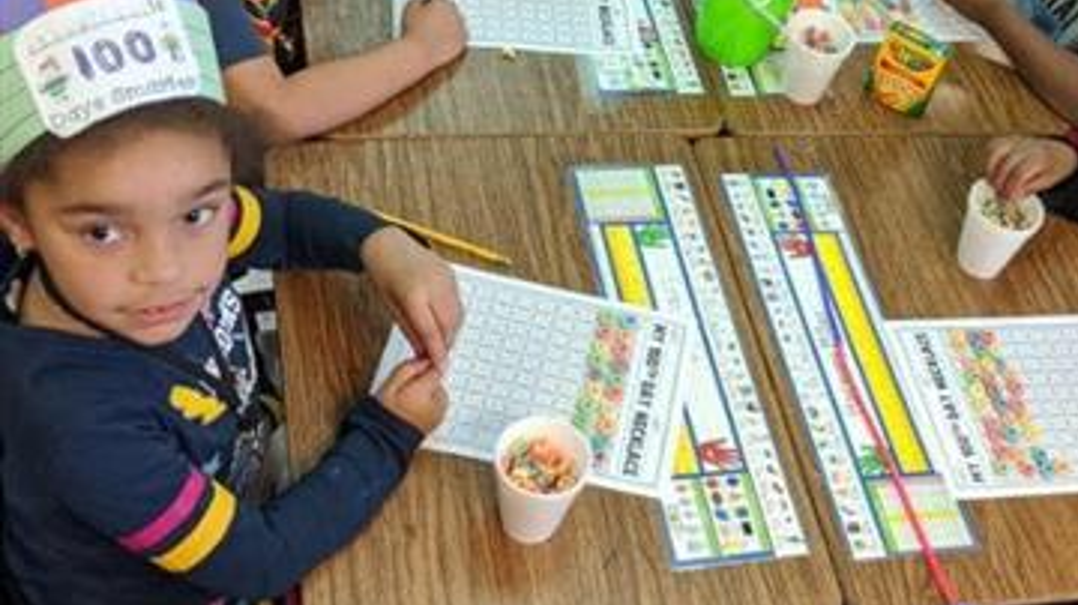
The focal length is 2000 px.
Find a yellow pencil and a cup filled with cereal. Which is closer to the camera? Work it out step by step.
Yellow pencil: pixel (444, 238), depth ~ 180.7 cm
Cup filled with cereal: pixel (540, 474), depth ~ 161.4 cm
Depths: 161.4 < 180.7
Answer: cup filled with cereal
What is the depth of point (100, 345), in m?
1.592
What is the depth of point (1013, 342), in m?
1.880
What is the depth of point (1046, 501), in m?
1.763
